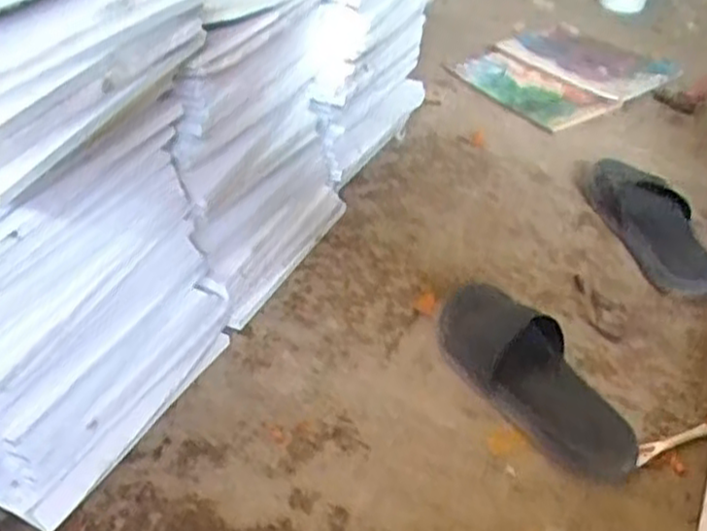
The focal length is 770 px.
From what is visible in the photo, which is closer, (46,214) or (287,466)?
(46,214)

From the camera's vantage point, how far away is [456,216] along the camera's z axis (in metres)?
1.092

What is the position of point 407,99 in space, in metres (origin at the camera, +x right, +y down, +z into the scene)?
(0.086, -0.263, 1.217)

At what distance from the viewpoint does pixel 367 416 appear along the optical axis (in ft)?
2.629

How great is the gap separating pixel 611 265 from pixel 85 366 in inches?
27.00

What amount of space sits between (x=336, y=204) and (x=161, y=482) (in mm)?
463

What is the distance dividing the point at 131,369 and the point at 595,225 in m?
0.667

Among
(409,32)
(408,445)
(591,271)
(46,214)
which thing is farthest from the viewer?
(409,32)

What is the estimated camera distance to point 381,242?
102.6 cm

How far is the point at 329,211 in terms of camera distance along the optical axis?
1046mm

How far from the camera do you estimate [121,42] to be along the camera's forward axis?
21.54 inches

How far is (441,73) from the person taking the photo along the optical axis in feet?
4.746

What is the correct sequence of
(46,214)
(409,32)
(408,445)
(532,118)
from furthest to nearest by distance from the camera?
(532,118)
(409,32)
(408,445)
(46,214)

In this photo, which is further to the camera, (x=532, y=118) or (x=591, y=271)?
(x=532, y=118)

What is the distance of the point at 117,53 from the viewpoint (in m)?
0.548

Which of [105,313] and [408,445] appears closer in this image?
[105,313]

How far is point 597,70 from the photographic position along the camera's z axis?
1.521m

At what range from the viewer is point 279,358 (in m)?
0.854

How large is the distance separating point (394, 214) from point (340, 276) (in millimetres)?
168

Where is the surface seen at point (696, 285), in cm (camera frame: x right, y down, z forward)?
(44.1, 2.6, 97.8)

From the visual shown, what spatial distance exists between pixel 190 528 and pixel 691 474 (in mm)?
489

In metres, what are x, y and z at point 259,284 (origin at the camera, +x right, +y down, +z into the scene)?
(-0.111, 0.023, 0.915)

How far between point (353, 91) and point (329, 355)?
37.2 cm
